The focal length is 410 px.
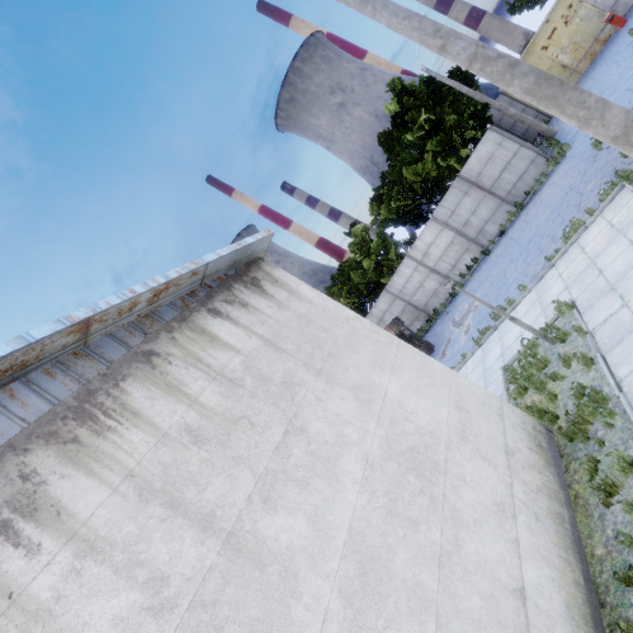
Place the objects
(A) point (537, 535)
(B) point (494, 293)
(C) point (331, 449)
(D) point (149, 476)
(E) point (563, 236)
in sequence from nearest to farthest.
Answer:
(D) point (149, 476), (C) point (331, 449), (A) point (537, 535), (E) point (563, 236), (B) point (494, 293)

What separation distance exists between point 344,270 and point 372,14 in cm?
2710

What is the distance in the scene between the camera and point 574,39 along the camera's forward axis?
2550 cm

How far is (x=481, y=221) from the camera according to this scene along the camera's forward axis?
23.9m

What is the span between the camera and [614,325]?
9.72 m

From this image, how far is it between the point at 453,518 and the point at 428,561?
99 cm

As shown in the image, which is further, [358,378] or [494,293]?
[494,293]

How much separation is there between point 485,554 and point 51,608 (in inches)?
220

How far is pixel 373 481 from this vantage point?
6353 mm

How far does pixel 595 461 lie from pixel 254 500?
6.53 m

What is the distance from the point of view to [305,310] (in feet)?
29.9

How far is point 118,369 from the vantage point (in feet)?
19.1

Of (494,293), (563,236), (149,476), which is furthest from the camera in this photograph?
(494,293)

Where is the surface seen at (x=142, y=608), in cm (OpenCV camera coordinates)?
(-170, 283, 396)

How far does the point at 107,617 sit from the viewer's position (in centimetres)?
379

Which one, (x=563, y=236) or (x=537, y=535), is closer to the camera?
(x=537, y=535)

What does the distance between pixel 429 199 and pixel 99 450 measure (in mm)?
26194

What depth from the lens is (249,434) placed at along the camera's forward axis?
19.7ft

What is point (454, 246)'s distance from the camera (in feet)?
81.7

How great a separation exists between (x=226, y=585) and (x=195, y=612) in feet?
1.28

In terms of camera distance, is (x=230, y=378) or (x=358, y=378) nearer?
(x=230, y=378)

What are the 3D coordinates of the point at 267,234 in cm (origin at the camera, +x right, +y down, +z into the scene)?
(-123, -203, 981)

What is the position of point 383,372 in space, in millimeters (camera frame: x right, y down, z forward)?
(1373, 1147, 8595)
